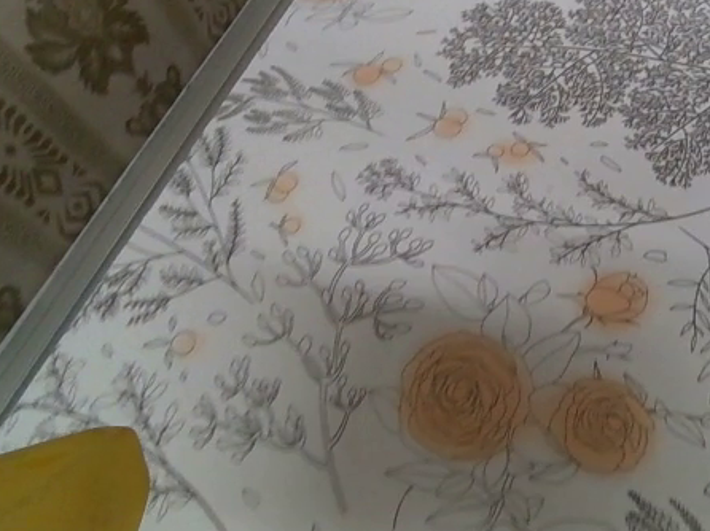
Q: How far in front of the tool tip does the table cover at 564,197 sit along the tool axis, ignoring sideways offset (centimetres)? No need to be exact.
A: 13 centimetres
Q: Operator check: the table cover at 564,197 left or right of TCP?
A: right
